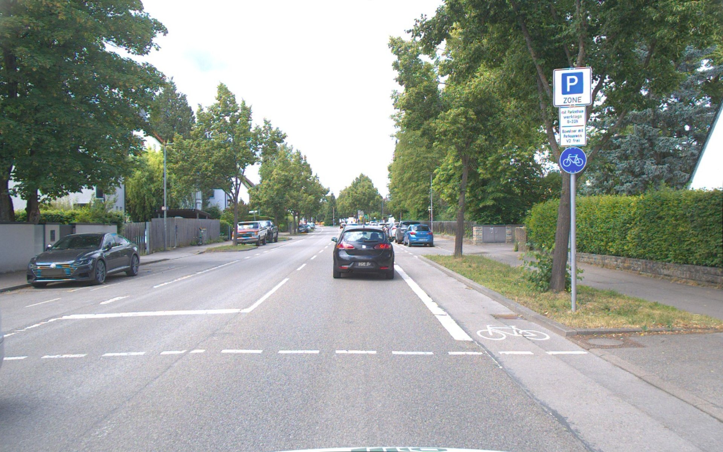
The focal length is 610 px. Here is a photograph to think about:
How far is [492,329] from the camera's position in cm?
900

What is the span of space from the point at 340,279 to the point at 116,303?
5958 mm

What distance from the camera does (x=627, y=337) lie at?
321 inches

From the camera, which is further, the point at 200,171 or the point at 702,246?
the point at 200,171

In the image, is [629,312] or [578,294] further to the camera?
[578,294]

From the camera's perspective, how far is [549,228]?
79.2 ft

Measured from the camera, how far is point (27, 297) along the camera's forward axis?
5.35 meters

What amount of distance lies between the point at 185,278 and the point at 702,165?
74.5 feet

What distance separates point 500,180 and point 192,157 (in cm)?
2001

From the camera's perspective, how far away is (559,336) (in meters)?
8.37

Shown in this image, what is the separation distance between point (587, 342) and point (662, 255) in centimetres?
885

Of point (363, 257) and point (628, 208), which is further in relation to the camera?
point (628, 208)

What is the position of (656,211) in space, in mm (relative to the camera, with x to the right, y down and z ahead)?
(7489, -255, 15745)

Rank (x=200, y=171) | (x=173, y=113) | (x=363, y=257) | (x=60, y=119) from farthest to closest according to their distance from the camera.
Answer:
(x=173, y=113)
(x=200, y=171)
(x=60, y=119)
(x=363, y=257)

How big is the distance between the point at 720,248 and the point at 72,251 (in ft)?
53.8

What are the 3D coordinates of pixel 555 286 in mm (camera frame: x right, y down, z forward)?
(3954, 1285, 12749)

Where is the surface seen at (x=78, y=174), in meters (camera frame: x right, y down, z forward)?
(-9.68, -1.51, 20.34)

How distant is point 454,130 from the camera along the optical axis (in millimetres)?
21998

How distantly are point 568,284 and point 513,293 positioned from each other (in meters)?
2.86

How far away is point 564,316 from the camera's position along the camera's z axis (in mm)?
9589

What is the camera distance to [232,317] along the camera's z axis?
32.8 feet

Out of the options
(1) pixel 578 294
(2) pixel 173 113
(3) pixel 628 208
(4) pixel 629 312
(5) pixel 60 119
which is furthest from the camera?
(2) pixel 173 113

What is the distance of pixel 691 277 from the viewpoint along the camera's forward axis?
14184 mm
